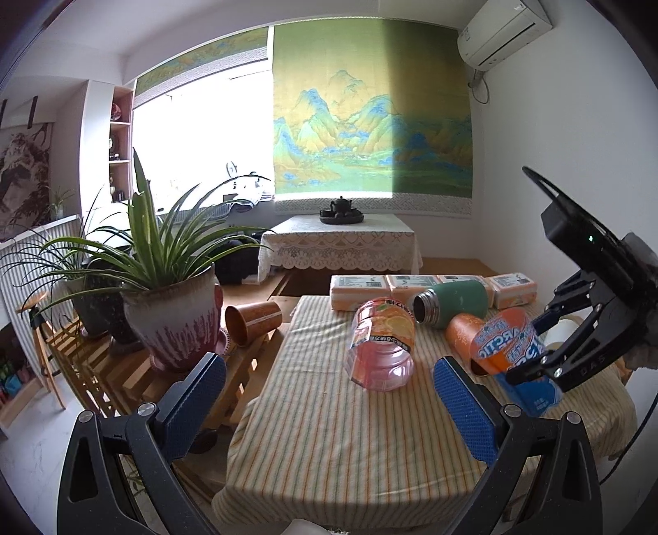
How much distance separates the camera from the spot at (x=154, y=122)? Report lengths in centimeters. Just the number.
210.6
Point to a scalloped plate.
no scalloped plate visible
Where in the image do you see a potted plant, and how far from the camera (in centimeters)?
(x=173, y=305), 26.7 centimeters
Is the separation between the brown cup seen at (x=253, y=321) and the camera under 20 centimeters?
no
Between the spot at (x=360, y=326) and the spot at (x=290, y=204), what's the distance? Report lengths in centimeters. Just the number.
159.9
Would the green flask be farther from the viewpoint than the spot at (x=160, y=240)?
yes
